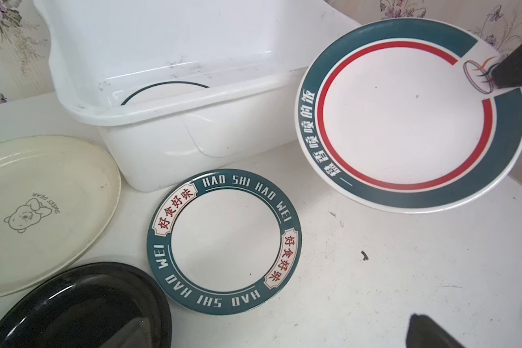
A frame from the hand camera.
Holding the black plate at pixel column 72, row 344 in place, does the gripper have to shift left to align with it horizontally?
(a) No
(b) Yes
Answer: b
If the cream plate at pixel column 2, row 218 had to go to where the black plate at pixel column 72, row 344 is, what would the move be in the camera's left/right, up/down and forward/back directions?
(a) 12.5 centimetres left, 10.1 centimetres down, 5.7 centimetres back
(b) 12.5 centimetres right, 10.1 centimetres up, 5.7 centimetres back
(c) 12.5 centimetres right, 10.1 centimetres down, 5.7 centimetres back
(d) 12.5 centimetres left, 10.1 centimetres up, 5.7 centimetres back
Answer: c
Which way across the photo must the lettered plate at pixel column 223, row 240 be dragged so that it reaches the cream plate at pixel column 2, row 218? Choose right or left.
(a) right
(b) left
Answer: b
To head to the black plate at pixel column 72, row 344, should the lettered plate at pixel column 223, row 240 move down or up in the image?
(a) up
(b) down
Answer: b
